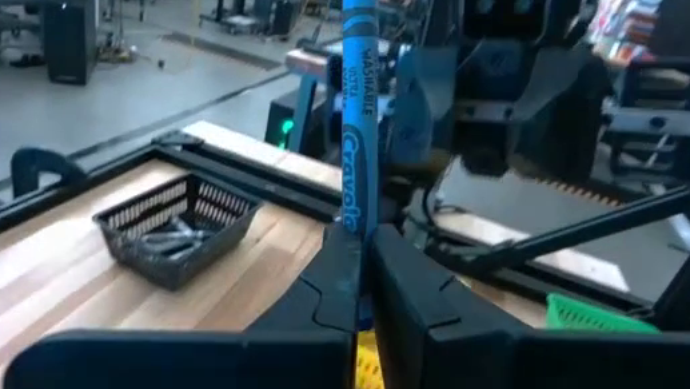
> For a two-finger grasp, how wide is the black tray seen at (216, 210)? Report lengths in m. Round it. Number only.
0.16
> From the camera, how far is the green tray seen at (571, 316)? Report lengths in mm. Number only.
466
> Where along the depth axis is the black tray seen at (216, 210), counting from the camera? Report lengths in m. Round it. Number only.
0.55
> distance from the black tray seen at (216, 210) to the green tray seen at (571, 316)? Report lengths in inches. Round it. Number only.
17
